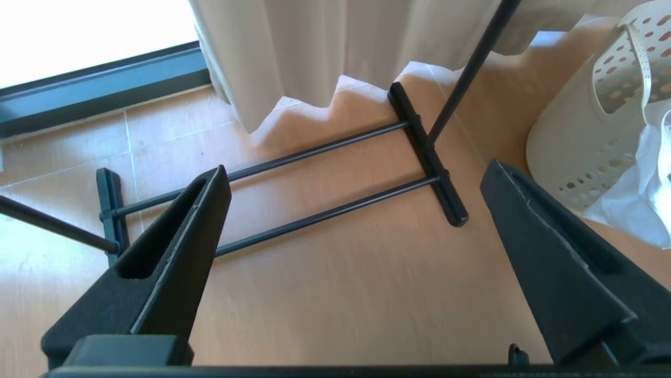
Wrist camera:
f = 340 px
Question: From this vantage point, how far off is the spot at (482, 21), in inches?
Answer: around 32.0 inches

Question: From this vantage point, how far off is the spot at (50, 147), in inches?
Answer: around 33.9 inches

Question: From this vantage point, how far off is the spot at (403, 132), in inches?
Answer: around 35.6 inches

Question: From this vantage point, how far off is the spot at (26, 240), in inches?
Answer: around 30.8 inches

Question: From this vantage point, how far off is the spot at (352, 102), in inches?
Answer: around 37.0 inches

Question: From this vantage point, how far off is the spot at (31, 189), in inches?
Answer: around 32.3 inches

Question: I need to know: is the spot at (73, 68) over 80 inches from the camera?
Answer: nope

